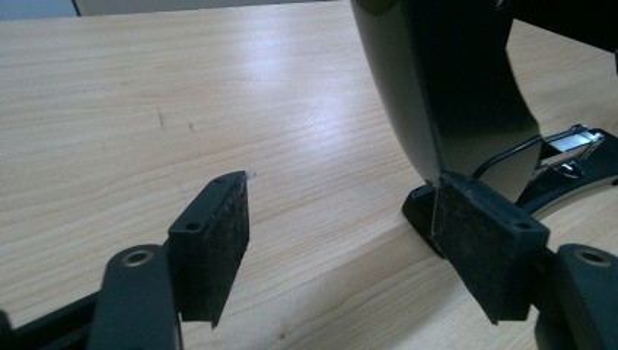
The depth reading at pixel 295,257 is 7.0 inches.
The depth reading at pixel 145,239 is 6.9 inches.
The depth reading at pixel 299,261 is 6.9 inches.
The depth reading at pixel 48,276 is 6.1 inches.
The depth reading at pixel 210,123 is 10.3 inches.
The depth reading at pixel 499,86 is 4.2 inches.
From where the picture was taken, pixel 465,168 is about 4.1 inches away.
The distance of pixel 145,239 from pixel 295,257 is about 3.3 inches.
